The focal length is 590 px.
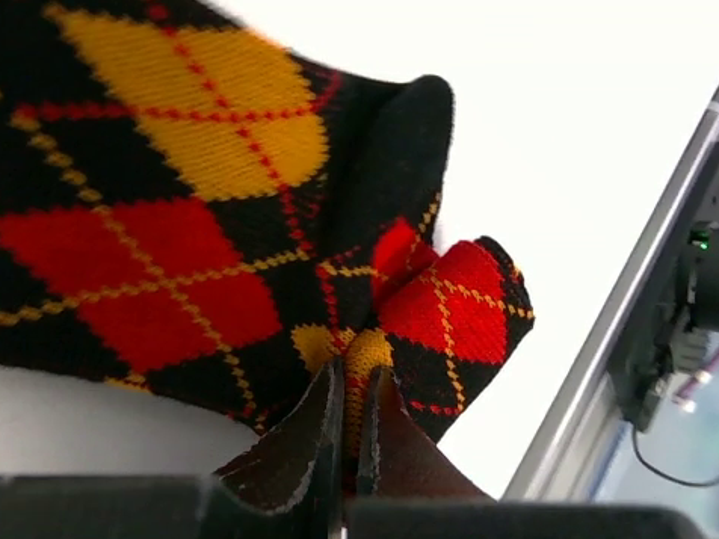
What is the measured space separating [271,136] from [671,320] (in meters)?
0.296

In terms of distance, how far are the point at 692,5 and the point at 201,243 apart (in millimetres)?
338

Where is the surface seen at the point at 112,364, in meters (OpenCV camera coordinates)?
(-0.047, 0.018, 0.112)

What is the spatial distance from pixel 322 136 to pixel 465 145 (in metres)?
0.071

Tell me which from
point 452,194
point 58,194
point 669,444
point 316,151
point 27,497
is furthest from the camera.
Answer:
point 669,444

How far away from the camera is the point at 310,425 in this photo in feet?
0.329

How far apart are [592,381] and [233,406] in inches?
8.62

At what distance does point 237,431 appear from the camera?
14.4 centimetres

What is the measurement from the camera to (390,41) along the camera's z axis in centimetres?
16.7

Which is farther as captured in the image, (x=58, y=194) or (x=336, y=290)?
(x=336, y=290)

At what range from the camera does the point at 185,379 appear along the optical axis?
12.3cm

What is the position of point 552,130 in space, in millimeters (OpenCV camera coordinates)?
(77, -55, 236)

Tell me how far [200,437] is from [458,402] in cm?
6.5

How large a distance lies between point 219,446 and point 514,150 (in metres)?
0.147

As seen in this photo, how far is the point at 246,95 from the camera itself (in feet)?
0.410

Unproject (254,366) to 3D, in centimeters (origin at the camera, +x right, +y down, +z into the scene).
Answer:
(-2.4, 2.2, 13.4)

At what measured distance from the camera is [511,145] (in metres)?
0.216

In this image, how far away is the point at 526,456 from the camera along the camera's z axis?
0.259 m

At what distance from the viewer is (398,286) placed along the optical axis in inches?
6.20

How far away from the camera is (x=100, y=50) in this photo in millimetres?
105

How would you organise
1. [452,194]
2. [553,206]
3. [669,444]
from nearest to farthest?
[452,194]
[553,206]
[669,444]

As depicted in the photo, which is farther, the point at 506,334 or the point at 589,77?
the point at 589,77

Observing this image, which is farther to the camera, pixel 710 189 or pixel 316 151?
pixel 710 189
